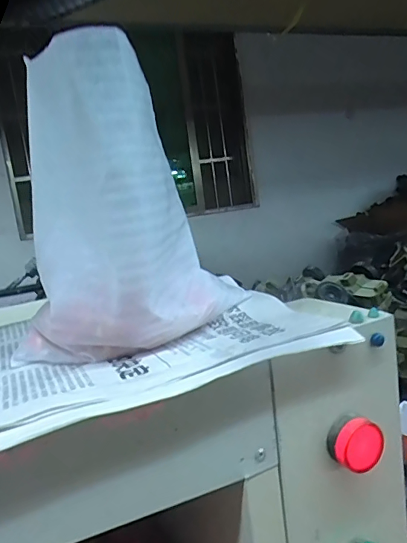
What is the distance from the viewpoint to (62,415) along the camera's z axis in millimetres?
186

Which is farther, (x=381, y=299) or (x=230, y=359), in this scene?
(x=381, y=299)

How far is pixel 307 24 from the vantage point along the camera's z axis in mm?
907

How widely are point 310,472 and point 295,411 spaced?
0.040 meters

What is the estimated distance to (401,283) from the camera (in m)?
0.908

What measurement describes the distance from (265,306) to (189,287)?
5.8cm

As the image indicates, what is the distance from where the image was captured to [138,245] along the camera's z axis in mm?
224

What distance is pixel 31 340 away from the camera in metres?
0.257

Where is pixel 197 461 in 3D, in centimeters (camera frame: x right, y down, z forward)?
(-0.3, 9.2, 21.9)

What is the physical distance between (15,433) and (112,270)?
0.282ft

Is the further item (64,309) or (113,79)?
(64,309)

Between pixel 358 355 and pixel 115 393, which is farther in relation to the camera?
pixel 358 355

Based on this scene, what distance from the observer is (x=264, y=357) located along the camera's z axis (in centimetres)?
21.6

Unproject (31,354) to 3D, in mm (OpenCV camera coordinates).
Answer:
(-97, 46, 252)

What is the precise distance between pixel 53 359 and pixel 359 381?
6.77 inches

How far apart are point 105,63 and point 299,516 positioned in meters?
0.250

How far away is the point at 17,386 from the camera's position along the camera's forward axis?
0.228m

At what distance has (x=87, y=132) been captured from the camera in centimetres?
21.1

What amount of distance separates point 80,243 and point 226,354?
96 mm

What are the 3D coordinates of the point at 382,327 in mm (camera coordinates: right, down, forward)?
(102, 32, 259)

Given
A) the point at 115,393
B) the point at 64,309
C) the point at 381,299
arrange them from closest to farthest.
the point at 115,393
the point at 64,309
the point at 381,299

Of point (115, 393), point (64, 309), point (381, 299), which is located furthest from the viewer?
point (381, 299)

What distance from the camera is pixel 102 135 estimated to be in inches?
8.19
